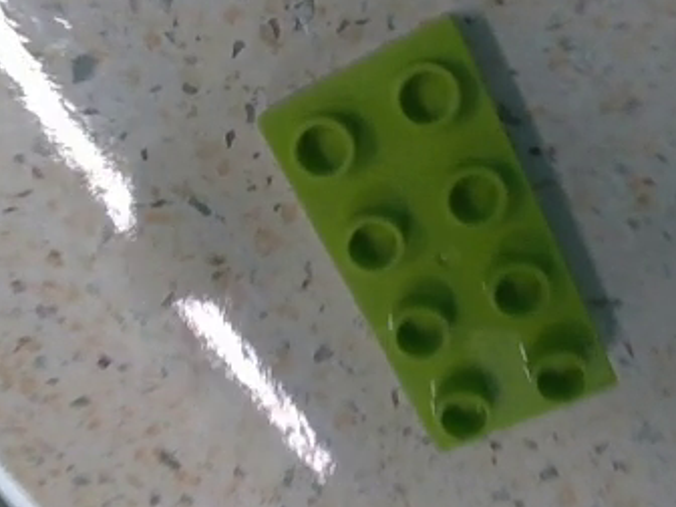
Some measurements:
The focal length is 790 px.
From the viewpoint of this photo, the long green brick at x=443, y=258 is 5 in away.
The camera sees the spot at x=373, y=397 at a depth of 6 in.
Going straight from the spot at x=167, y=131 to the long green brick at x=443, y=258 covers 2 in.
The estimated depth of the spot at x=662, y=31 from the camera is 5 in.
